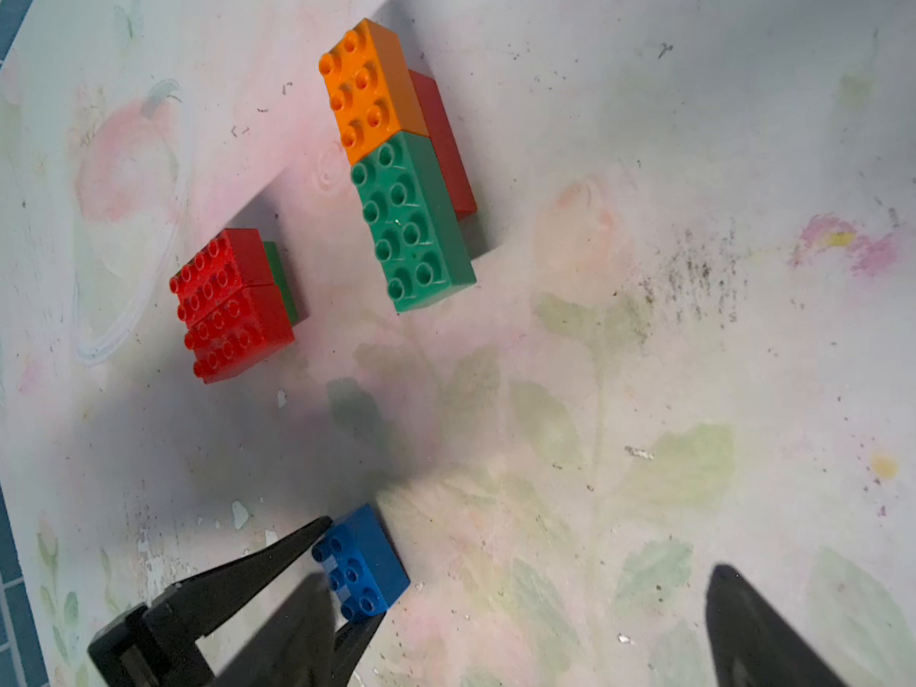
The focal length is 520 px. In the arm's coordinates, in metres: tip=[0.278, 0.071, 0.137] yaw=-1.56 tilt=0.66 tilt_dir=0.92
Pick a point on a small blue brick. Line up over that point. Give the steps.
Small blue brick: at (354, 551)
Going straight down, the gripper lands at: (680, 412)
Error right in the image ≈ -0.156 m
Error up in the image ≈ -0.087 m
Image right, in the arm's axes = (cos(yaw), sin(yaw)) = (cos(-1.56), sin(-1.56)) = (0.011, -1.000)
Image up, in the arm's axes = (-sin(yaw), cos(yaw)) = (1.000, 0.011)
Move = error right · image right + error up · image up = -0.156 · (0.011, -1.000) + (-0.087) · (1.000, 0.011) = (-0.089, 0.155) m
New position = tip + move = (0.278, 0.071) + (-0.089, 0.155) = (0.189, 0.226) m
Distance to move = √((-0.089)² + 0.155²) = 0.179 m
Lined up before the move (within 0.02 m)? 0.179 ≥ 0.02, so no
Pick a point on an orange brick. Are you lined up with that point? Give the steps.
Orange brick: at (364, 66)
Going straight down, the gripper lands at: (680, 412)
Error right in the image ≈ -0.121 m
Error up in the image ≈ 0.130 m
Image right, in the arm's axes = (cos(yaw), sin(yaw)) = (cos(-1.56), sin(-1.56)) = (0.011, -1.000)
Image up, in the arm's axes = (-sin(yaw), cos(yaw)) = (1.000, 0.011)
Move = error right · image right + error up · image up = -0.121 · (0.011, -1.000) + 0.130 · (1.000, 0.011) = (0.129, 0.122) m
New position = tip + move = (0.278, 0.071) + (0.129, 0.122) = (0.407, 0.193) m
Distance to move = √(0.129² + 0.122²) = 0.178 m
Lined up (within 0.02 m)? 0.178 ≥ 0.02, so no
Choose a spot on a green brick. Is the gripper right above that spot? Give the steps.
Green brick: at (410, 216)
Going straight down, the gripper lands at: (680, 412)
Error right in the image ≈ -0.100 m
Error up in the image ≈ 0.071 m
Image right, in the arm's axes = (cos(yaw), sin(yaw)) = (cos(-1.56), sin(-1.56)) = (0.011, -1.000)
Image up, in the arm's axes = (-sin(yaw), cos(yaw)) = (1.000, 0.011)
Move = error right · image right + error up · image up = -0.100 · (0.011, -1.000) + 0.071 · (1.000, 0.011) = (0.070, 0.101) m
New position = tip + move = (0.278, 0.071) + (0.070, 0.101) = (0.348, 0.172) m
Distance to move = √(0.070² + 0.101²) = 0.123 m
Lined up (within 0.02 m)? 0.123 ≥ 0.02, so no
